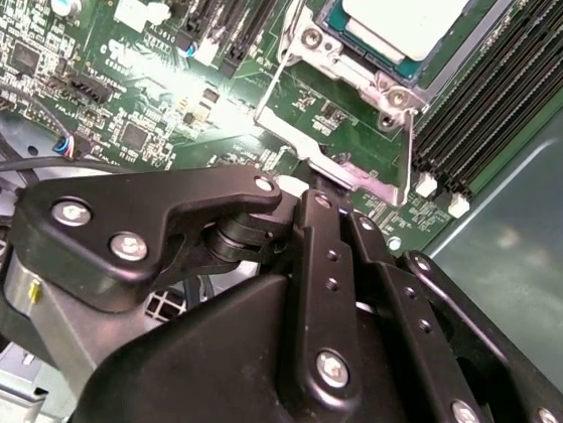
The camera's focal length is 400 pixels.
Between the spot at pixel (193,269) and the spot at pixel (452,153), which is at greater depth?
The spot at pixel (452,153)
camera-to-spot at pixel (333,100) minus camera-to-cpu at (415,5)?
~29 mm
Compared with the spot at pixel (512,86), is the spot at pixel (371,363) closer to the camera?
Yes
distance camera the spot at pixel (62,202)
~72 mm
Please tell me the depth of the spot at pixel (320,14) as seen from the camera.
~163 mm
